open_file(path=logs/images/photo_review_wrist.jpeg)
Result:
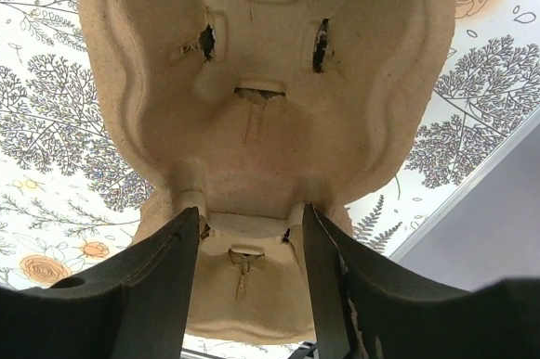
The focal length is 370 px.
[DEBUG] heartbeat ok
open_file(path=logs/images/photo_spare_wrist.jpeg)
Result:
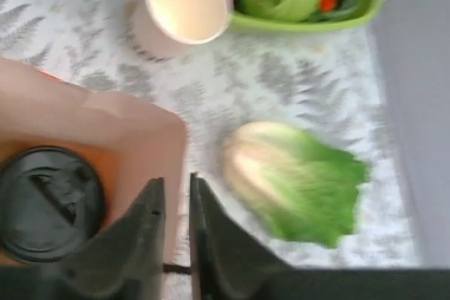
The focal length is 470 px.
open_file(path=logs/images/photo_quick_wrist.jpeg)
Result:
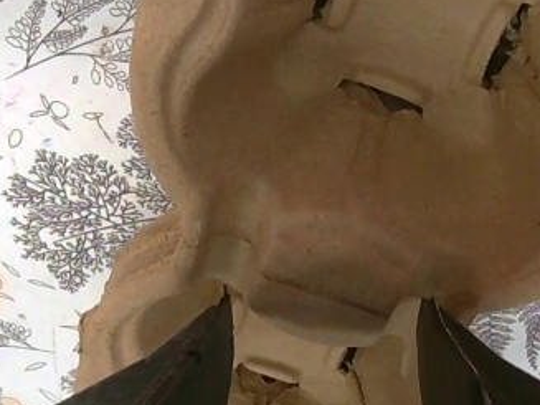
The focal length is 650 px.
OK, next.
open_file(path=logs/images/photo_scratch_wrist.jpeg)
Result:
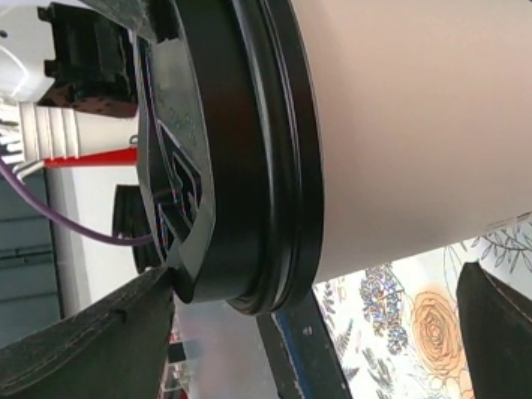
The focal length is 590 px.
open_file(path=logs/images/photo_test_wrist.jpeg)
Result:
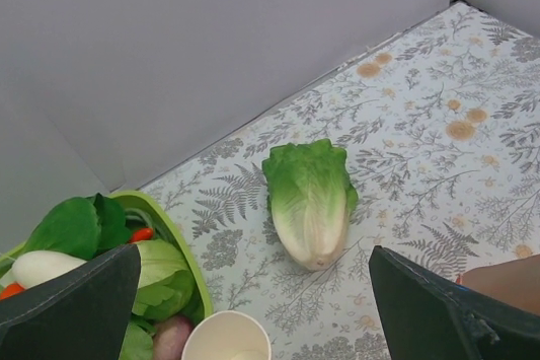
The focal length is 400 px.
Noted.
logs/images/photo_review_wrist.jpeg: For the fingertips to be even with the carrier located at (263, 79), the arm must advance forty-seven millimetres.
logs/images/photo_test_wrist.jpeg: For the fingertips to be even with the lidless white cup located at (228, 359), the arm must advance seventy-two millimetres.
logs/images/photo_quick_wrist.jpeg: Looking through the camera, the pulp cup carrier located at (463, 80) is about one hundred fifty-nine millimetres away.
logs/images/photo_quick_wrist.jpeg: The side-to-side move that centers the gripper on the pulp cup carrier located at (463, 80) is thirty-four millimetres to the right.
